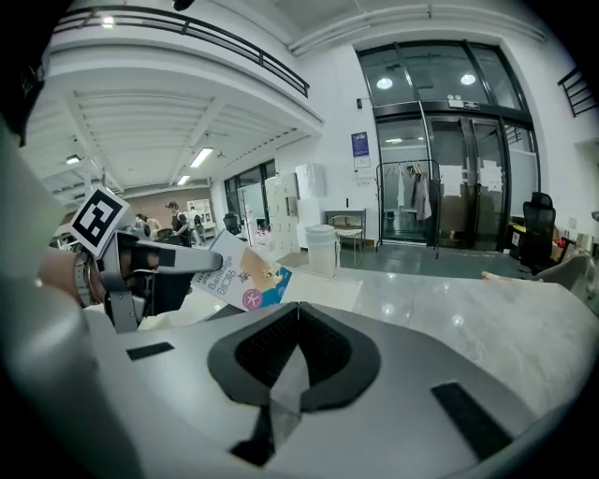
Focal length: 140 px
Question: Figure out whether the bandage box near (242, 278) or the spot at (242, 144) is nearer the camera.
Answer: Going with the bandage box near (242, 278).

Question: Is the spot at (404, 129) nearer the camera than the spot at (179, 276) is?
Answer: no

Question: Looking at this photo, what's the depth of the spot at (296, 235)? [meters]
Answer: 2.97m or so.

